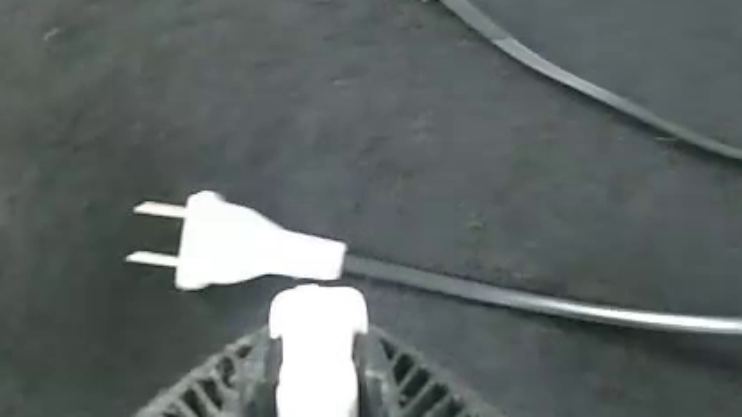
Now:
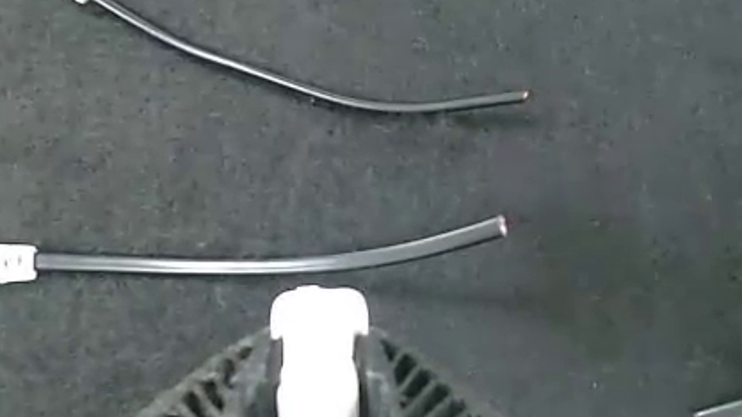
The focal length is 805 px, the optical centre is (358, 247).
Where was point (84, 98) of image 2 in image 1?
[416, 99]
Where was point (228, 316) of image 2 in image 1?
[537, 356]
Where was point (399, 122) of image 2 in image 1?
out of view
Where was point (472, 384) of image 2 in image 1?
out of view
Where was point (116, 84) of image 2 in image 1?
[452, 89]
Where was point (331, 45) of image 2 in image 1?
[700, 81]
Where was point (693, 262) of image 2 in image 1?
out of view
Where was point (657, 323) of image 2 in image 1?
out of view
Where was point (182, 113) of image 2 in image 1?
[519, 130]
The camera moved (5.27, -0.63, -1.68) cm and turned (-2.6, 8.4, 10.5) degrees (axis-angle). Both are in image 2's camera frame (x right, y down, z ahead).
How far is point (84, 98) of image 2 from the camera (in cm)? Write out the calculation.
Same point in image 1: (416, 99)
Lens distortion: small
Without the rotation = (416, 99) rotated by (2.6, -8.4, -10.5) degrees = (267, 63)
Disparity in x = 267 - 84 = 183 px
Pixels from centre = 267 - 358 = -91 px
Depth = (focal length * move right - pixels from centre * move ahead) / disparity = (805 * 5.27 - (-91) * (-1.68)) / 183 = (4242.35 - 152.88) / 183 = 4089.47 / 183 = 22.3 cm
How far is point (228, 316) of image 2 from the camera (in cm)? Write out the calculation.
Same point in image 1: (537, 356)
Lens distortion: small
Without the rotation = (537, 356) rotated by (2.6, -8.4, -10.5) degrees = (429, 294)
Disparity in x = 429 - 228 = 201 px
Pixels from centre = 429 - 358 = 71 px
Depth = (focal length * move right - pixels from centre * move ahead) / disparity = (805 * 5.27 - 71 * (-1.68)) / 201 = (4242.35 - (-119.28)) / 201 = 4361.63 / 201 = 21.7 cm
